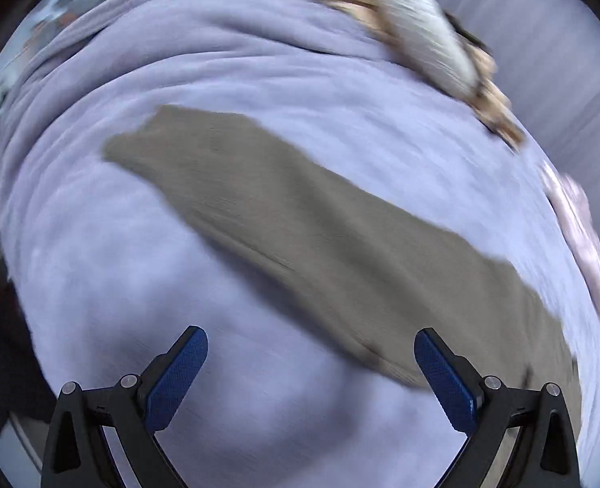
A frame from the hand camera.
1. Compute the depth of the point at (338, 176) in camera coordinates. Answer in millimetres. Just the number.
195
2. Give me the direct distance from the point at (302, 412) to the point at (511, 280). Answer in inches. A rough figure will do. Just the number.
9
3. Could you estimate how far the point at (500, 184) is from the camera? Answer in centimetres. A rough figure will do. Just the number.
30
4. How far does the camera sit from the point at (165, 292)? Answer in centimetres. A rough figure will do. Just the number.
12
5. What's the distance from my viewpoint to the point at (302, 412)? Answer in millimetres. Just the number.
109
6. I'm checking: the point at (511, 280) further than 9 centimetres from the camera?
Yes
